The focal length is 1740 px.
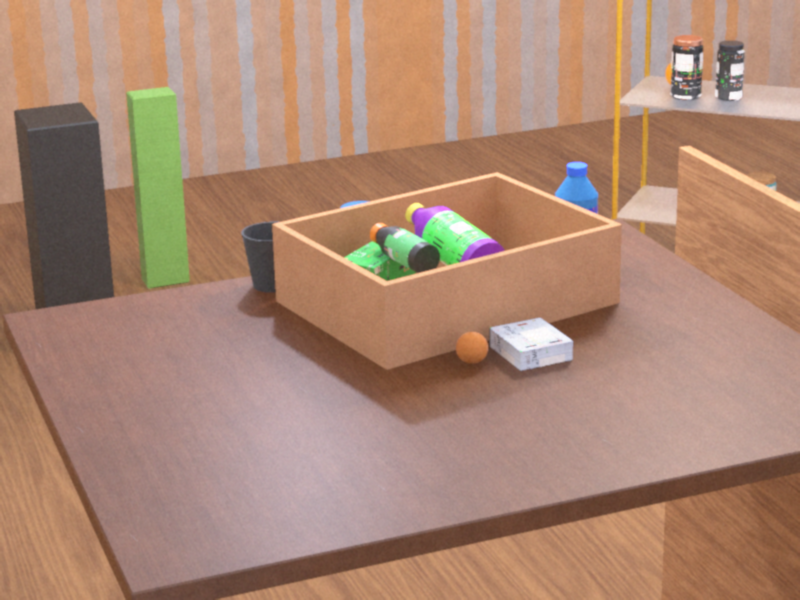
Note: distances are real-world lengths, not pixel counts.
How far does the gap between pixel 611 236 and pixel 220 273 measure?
274.4cm

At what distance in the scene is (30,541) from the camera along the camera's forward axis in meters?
3.661

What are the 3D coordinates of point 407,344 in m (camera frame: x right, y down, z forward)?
(0.010, 0.059, 2.329)

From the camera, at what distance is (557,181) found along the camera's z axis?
5813 mm

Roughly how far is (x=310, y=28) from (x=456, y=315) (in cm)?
370.1

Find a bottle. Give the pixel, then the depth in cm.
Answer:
[450, 234], 241.9 cm

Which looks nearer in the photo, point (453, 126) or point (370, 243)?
point (370, 243)

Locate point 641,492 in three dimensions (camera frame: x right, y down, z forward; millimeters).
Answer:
(278, 222, 2011)

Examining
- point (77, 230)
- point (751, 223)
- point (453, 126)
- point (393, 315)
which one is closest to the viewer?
point (393, 315)

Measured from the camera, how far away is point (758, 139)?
6203mm

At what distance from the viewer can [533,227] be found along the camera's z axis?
2643 mm

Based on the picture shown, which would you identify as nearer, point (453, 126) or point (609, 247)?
point (609, 247)

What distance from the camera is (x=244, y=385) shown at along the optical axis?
2.286 m

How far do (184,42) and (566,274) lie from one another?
3.548m

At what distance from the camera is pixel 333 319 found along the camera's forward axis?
2419mm

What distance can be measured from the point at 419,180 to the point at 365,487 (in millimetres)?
3889

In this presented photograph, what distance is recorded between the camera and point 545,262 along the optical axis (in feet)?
7.938

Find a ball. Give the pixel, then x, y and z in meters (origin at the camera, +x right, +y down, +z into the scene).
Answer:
[472,347], at (0.096, 0.063, 2.309)

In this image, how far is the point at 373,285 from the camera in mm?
2302
